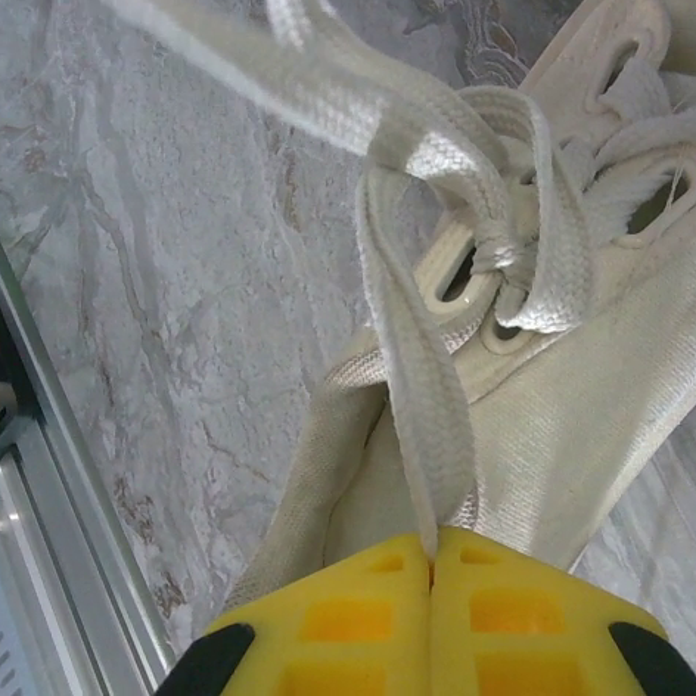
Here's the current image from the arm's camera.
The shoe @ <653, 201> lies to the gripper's right.
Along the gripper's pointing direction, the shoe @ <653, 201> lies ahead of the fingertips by 5.3 centimeters.
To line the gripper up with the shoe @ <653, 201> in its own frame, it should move 4.7 centimeters to the right and 4.7 centimeters up.
